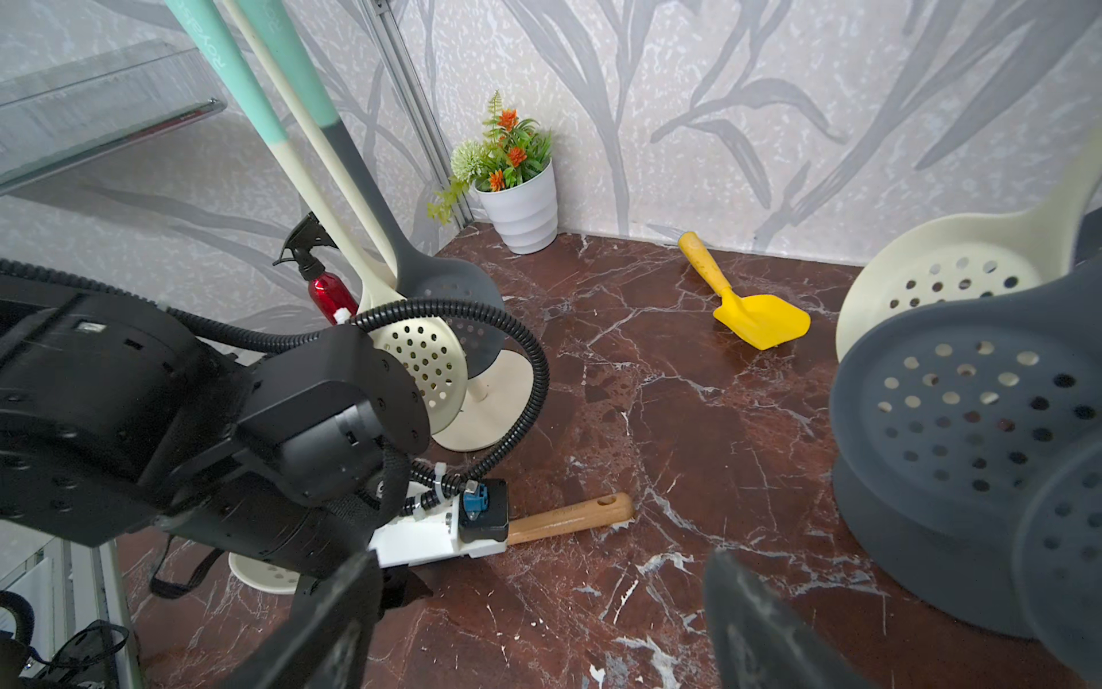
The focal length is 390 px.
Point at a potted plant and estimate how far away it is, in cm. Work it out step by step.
Pixel: (499, 166)
Edge pixels: (454, 150), (556, 196)
Size in pixels = √((556 − 454)² + (196 − 150)²) = 112 px
True size ≈ 17.1 cm
Distance = focal length × true size ÷ size in pixels = 390 × 17.1 ÷ 112 = 59.5 cm
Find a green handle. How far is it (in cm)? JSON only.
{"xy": [216, 32], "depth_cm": 20.3}
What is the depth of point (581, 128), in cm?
57.5
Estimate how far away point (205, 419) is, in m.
0.178
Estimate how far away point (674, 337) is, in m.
0.444
